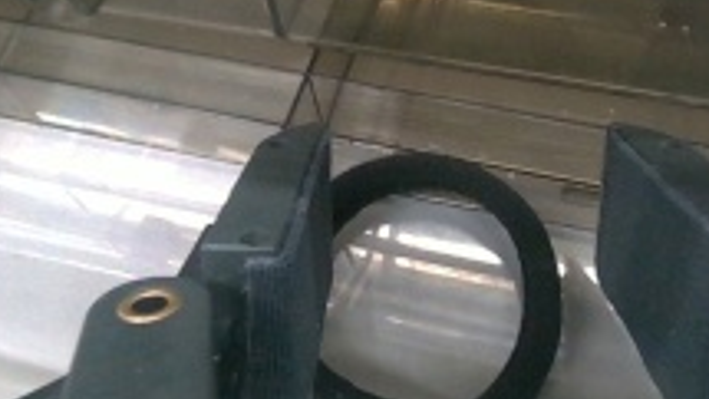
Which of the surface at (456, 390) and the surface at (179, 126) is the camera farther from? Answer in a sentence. The surface at (179, 126) sits farther back.
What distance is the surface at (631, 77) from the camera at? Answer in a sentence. It's 3.2in away.
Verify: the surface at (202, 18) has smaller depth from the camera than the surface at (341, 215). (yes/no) Yes
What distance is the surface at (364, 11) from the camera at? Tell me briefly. Close to 3.5in.
